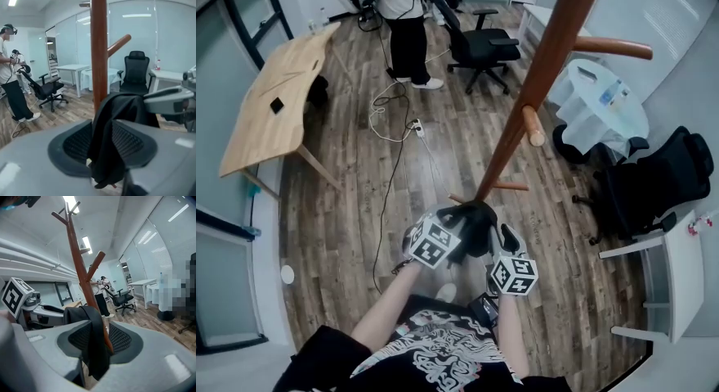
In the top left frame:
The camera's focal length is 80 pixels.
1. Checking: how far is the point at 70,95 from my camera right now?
7.0 ft.
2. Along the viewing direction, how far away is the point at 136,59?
4.4 ft.
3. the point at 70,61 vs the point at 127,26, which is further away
The point at 70,61.
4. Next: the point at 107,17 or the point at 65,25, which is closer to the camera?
The point at 107,17.
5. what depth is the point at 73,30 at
5.7 ft.
